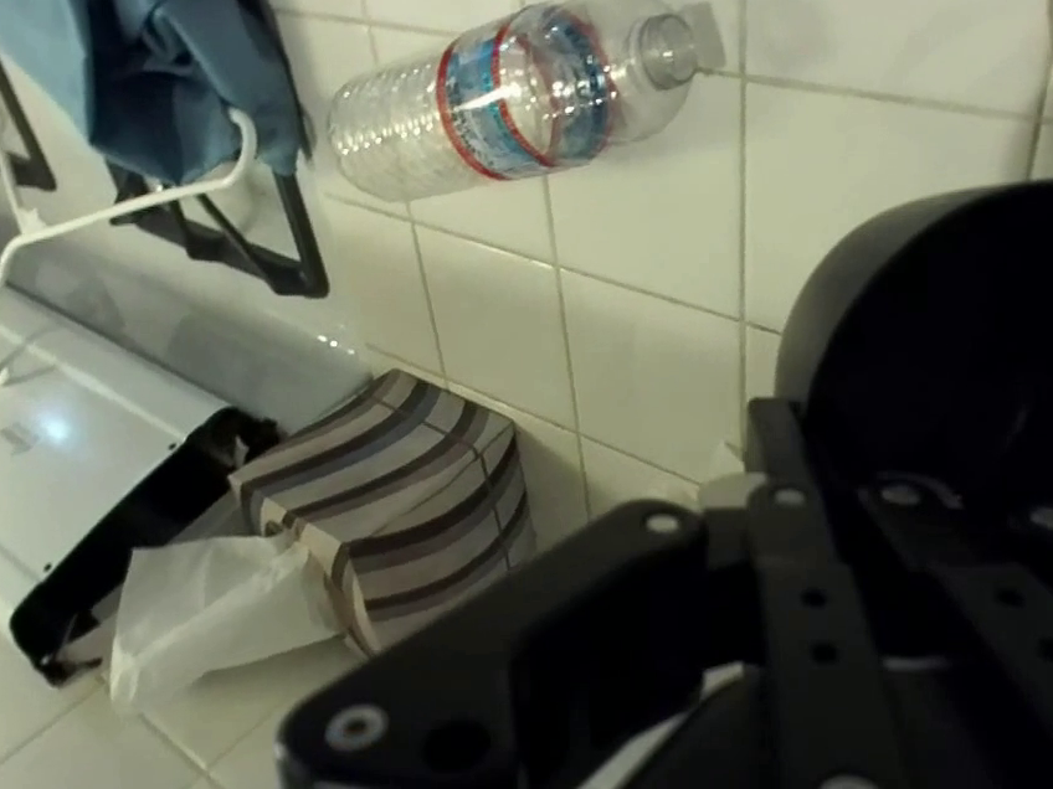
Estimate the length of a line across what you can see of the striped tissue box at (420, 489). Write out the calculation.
Actual span ≈ 13.6 cm
Endpoints: (315, 559), (515, 428)
Span in pixels = sqrt((515 - 315)^2 + (559 - 428)^2) = 239 px
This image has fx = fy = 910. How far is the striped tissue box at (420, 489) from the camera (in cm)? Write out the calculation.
Depth = focal length * actual span / span in pixels = 910 * 13.6 / 239 = 51.8 cm
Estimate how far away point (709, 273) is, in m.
0.41
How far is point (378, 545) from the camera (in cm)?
49.3
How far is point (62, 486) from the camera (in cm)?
56.0
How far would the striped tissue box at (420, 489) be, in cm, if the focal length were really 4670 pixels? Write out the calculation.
Depth = focal length * actual span / span in pixels = 4670 * 13.6 / 239 = 265.7 cm
